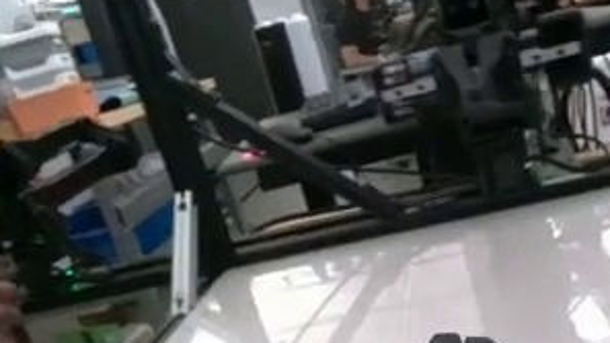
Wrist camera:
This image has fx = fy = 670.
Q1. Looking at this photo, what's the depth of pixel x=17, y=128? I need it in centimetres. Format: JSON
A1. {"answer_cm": 296.4}

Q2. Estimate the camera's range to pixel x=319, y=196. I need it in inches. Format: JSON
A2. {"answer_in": 39.6}

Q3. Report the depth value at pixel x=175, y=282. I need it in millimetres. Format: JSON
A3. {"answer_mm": 783}

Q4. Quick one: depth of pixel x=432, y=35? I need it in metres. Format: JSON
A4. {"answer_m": 0.586}

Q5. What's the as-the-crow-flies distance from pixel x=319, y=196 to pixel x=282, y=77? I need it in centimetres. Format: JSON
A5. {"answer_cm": 123.8}

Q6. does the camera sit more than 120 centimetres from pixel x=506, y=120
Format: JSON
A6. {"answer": false}

